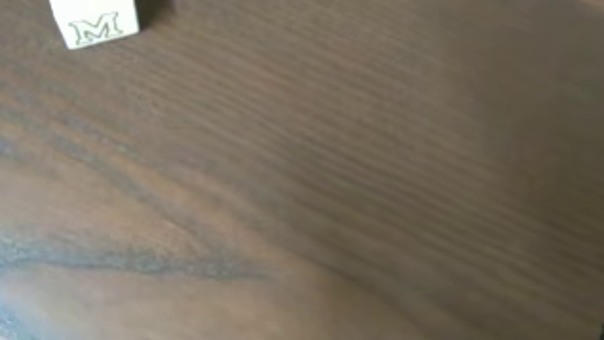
(1) Verify: point <56, 247> has smaller depth from the camera than point <544, 0>.
A) Yes B) No
Solution: A) Yes
(2) Verify: point <496, 2> has smaller depth from the camera than point <166, 276>.
A) No B) Yes
Solution: A) No
(3) Let me know whether point <418, 94> is farther from the camera than 10 centimetres.
A) No B) Yes
Solution: B) Yes
(4) Guess how far point <565, 126> is from the lens.
A) 28.5 centimetres B) 15.3 centimetres C) 53.2 centimetres
Solution: A) 28.5 centimetres
(5) Report the depth value at point <141, 59>.
A) 25.9 centimetres B) 131.3 centimetres C) 44.4 centimetres D) 76.4 centimetres
Solution: A) 25.9 centimetres
